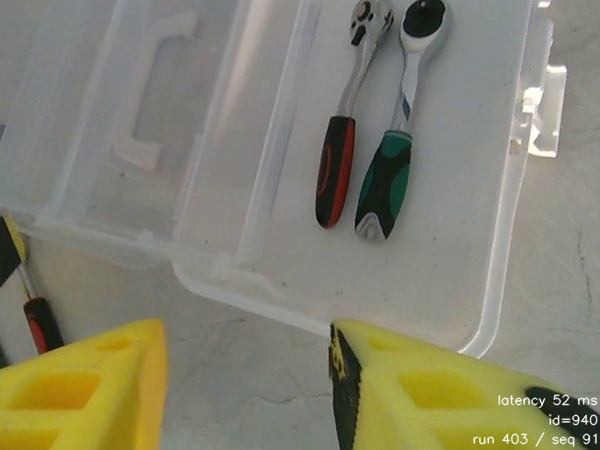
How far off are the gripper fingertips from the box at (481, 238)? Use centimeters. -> 19.6 centimetres
